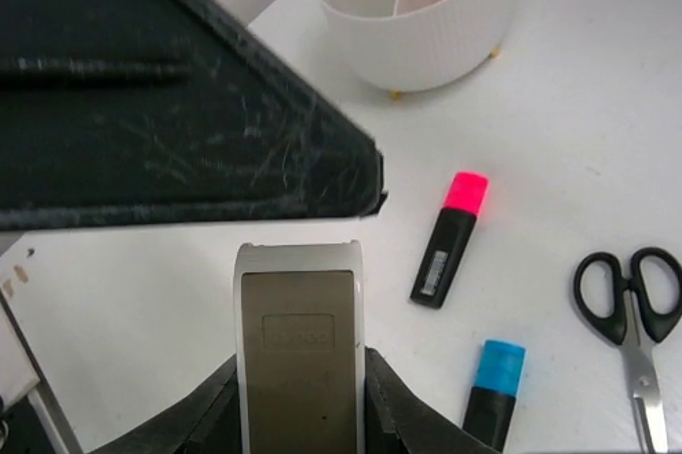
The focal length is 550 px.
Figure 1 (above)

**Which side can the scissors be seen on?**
right

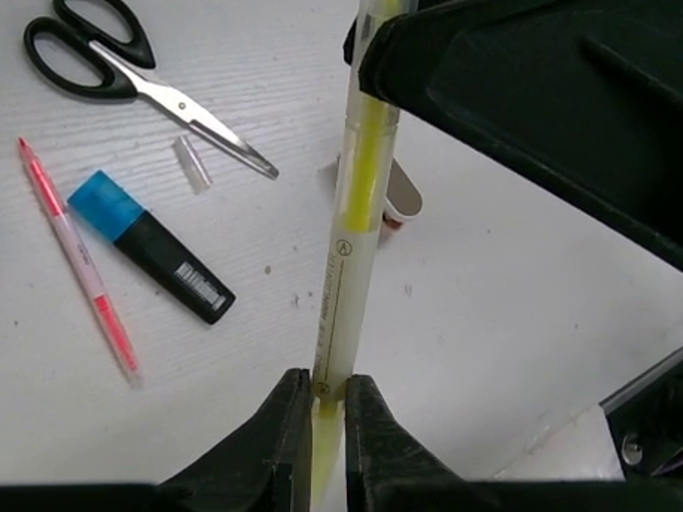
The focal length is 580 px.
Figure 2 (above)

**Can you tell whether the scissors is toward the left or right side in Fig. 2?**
left

